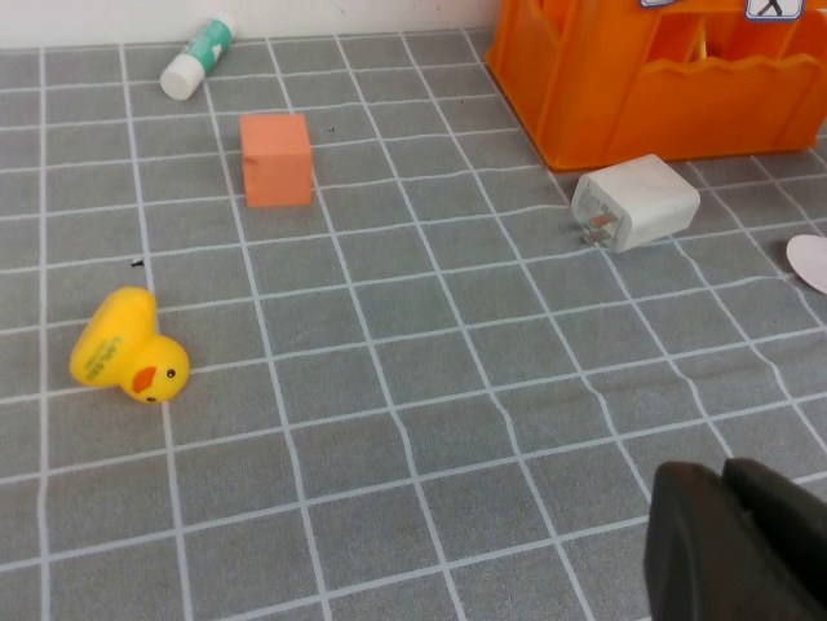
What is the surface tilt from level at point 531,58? 88 deg
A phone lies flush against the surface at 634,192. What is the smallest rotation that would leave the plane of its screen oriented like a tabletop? 1 deg
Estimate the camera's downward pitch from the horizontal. 47 deg
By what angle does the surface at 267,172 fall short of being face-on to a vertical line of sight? 88 deg
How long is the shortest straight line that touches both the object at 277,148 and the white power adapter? 6.0 inches
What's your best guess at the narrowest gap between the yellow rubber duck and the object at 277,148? 4.3 inches
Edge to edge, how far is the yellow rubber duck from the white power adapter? 9.2 inches
